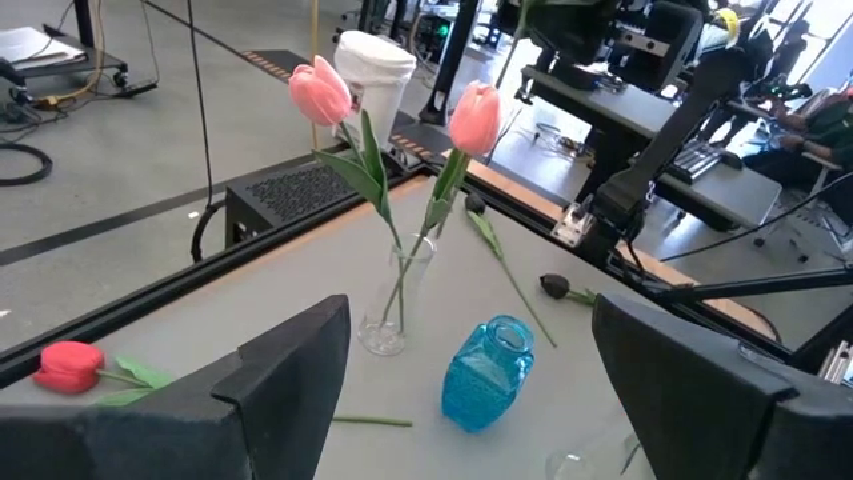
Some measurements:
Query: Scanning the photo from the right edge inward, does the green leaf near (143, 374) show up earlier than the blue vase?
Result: no
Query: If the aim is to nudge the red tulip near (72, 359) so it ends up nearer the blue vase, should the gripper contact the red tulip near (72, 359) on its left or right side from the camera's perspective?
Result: left
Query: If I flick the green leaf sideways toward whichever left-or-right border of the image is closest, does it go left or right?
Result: left
